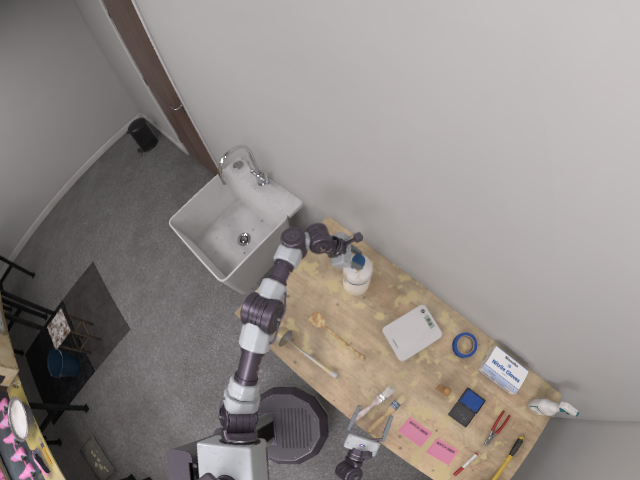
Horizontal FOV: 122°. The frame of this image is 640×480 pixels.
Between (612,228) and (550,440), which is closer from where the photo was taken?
(612,228)

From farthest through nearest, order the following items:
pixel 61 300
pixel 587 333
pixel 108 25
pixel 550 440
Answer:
pixel 61 300, pixel 108 25, pixel 550 440, pixel 587 333

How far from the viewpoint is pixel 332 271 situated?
1.347m

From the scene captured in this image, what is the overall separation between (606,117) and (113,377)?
3184mm

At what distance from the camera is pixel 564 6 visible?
0.223 metres

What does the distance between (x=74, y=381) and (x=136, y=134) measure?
2.742m

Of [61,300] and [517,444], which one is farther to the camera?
[61,300]

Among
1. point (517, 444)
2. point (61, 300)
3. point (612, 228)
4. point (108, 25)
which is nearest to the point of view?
point (612, 228)

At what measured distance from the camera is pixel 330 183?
1200 mm

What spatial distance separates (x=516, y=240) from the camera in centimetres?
65.8

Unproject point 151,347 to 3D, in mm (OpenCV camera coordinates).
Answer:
(-1410, 899, 2125)

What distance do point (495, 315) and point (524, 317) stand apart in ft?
0.486

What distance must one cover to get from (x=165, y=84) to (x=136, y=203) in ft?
5.057

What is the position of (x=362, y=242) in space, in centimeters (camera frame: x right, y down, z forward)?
(19.9, 1.2, 139.5)

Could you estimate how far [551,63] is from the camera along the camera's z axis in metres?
0.308

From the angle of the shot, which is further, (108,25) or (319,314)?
(108,25)

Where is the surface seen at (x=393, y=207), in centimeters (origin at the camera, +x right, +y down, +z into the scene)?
(25.0, -11.1, 99.6)

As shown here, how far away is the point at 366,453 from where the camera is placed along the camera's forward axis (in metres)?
0.737

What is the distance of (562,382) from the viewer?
2.963ft

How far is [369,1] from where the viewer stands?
17.78 inches

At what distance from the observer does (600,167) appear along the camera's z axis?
353 millimetres

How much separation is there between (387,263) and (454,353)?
50.8 cm

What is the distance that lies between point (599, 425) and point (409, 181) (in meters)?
1.533
